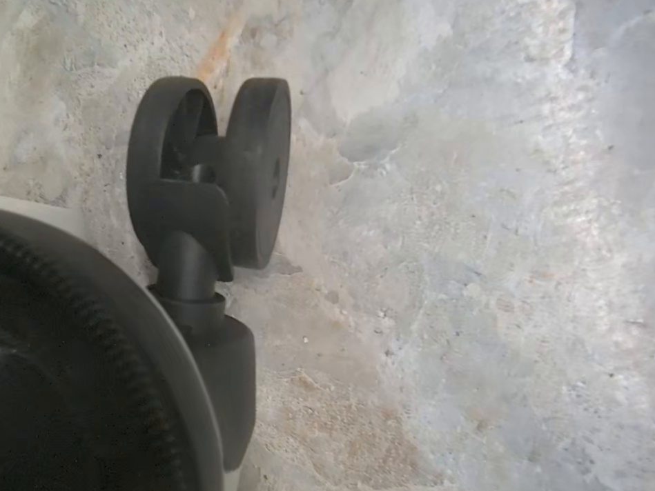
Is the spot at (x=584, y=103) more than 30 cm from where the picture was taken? no
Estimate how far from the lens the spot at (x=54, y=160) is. The camera is 18.9 cm from the spot at (x=54, y=160).
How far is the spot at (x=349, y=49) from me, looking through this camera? 18.1 cm or so.
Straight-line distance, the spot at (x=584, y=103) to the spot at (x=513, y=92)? Straight line: 2.0 cm.
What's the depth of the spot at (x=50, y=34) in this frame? I'd say 18.7 cm.
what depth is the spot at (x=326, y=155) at Around 18.3 cm.
